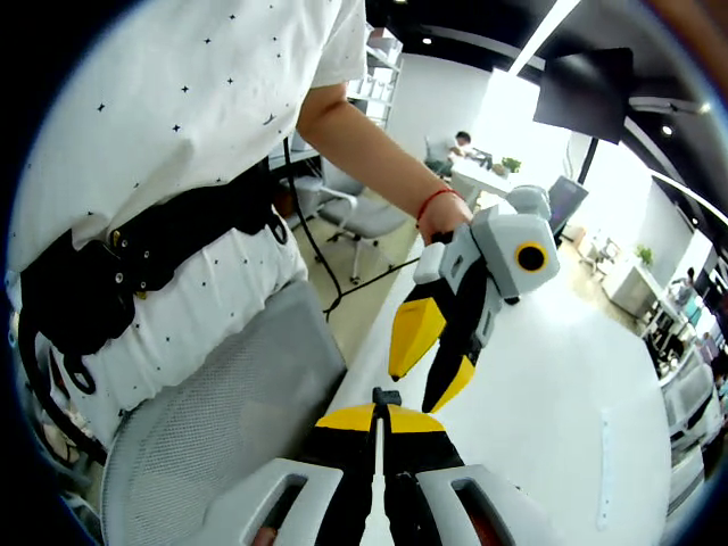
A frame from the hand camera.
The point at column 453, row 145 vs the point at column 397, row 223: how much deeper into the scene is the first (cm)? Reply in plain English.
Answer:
It's 122 centimetres deeper.
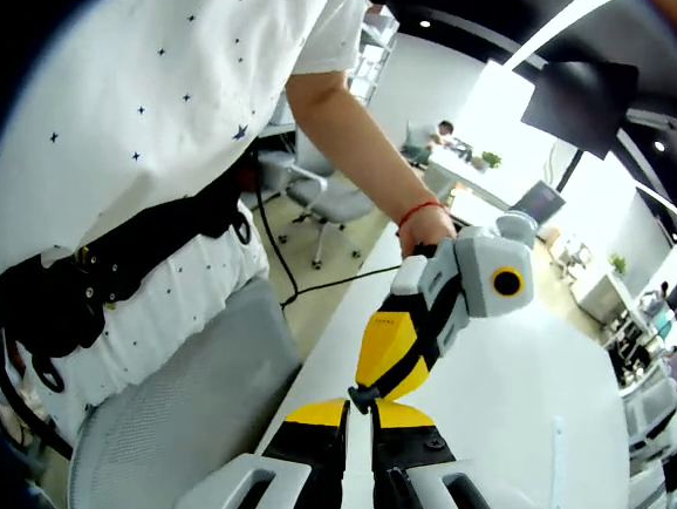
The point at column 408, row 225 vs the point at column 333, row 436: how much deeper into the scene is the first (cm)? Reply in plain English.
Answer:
It's 18 centimetres deeper.
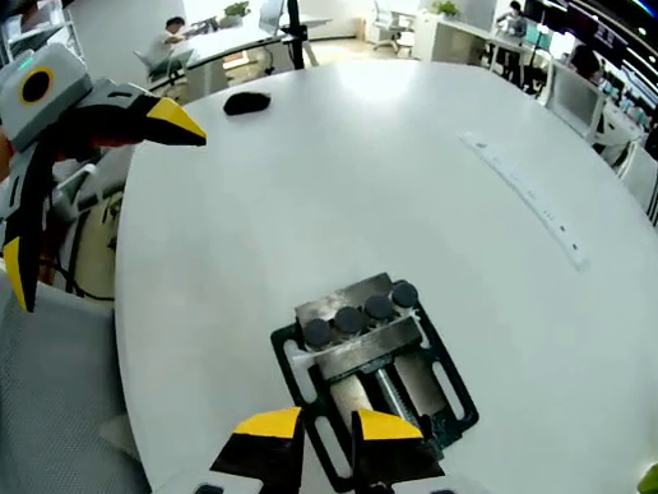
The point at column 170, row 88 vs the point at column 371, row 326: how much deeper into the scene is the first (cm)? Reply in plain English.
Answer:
It's 250 centimetres deeper.
